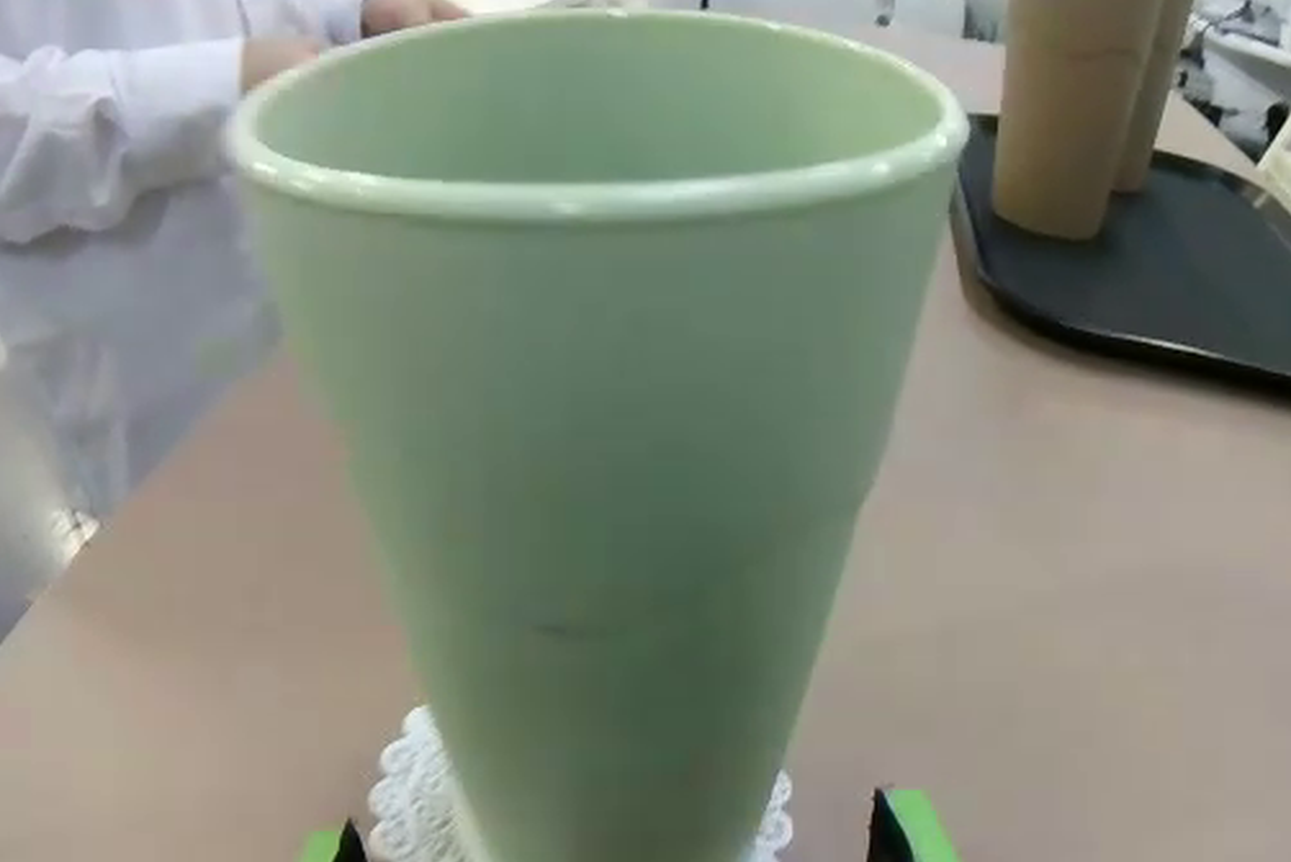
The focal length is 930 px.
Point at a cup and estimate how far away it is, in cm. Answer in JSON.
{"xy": [597, 425], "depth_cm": 8.6}
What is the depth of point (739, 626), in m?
0.113
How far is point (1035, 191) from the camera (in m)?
0.451
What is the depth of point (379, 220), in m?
0.073
